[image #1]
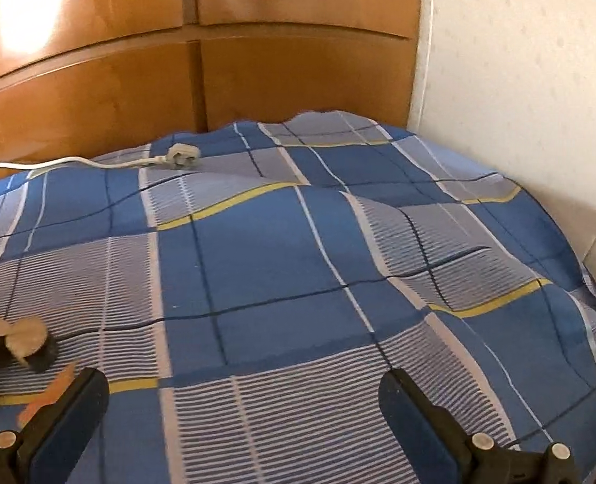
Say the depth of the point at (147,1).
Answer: 314 millimetres
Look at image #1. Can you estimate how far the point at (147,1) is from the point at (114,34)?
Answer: 63 millimetres
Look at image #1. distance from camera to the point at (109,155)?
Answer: 391 millimetres
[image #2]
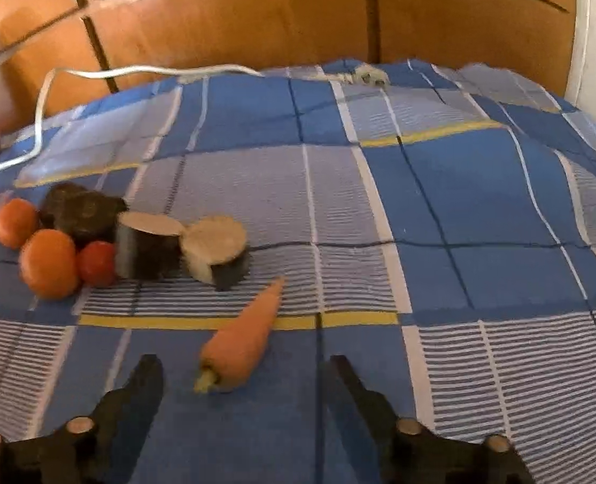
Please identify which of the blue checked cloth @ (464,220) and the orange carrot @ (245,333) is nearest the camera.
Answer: the orange carrot
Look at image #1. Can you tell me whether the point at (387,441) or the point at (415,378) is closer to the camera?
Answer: the point at (387,441)
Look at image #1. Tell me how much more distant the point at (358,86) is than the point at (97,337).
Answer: 331 millimetres
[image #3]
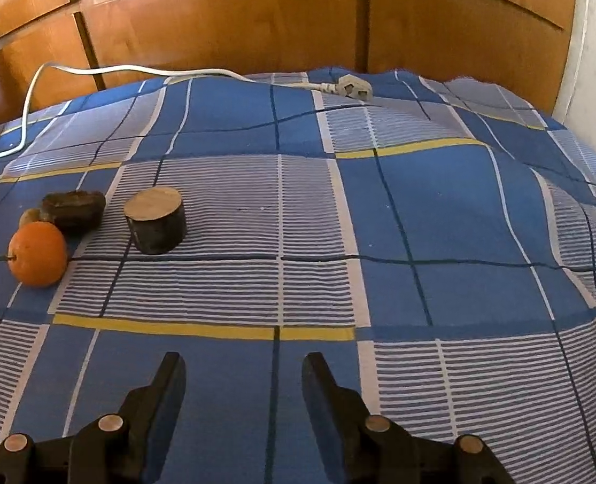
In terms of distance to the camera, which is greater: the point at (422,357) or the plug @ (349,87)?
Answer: the plug @ (349,87)
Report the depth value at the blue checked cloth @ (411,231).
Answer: 197 millimetres
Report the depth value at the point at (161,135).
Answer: 277 millimetres
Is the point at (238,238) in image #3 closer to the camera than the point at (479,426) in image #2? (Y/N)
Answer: N
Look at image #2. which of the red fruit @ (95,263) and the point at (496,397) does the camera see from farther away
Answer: the red fruit @ (95,263)
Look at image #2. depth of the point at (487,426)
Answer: 101 millimetres
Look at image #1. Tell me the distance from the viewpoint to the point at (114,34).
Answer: 322 millimetres
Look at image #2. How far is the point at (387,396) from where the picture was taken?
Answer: 115 millimetres
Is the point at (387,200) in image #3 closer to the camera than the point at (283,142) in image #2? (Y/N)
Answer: Y
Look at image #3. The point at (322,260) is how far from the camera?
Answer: 178 millimetres
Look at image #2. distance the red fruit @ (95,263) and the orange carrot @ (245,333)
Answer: 91 millimetres
